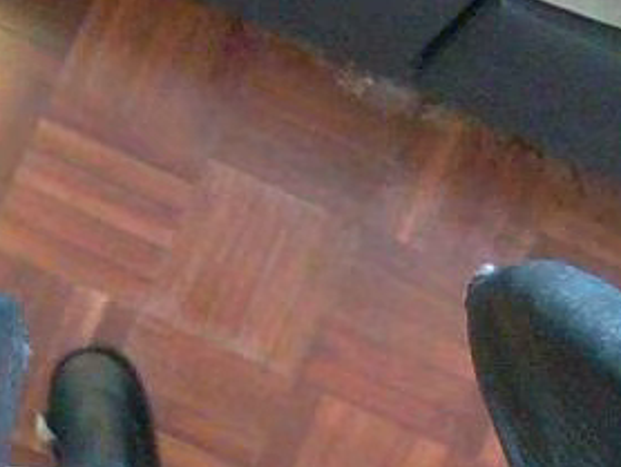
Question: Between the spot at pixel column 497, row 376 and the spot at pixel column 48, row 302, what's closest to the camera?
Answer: spot at pixel column 497, row 376

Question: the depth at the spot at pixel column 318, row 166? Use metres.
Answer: 0.696

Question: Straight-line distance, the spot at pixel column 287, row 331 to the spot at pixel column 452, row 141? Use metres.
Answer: 0.195

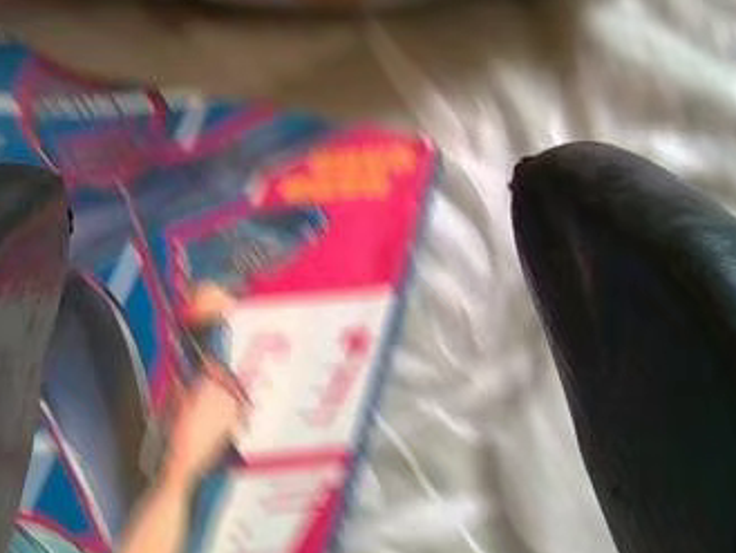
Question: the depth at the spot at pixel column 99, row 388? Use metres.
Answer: 0.221

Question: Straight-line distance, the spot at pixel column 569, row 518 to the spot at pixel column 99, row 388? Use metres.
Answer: 0.119

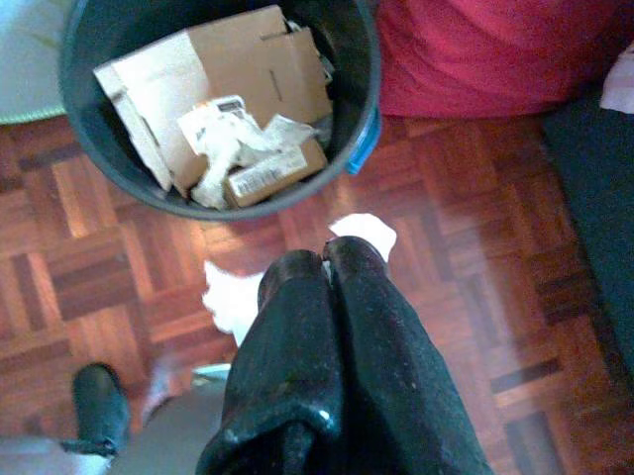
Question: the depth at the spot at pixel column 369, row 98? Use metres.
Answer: 0.422

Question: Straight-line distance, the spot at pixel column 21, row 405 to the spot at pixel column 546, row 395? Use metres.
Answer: 0.864

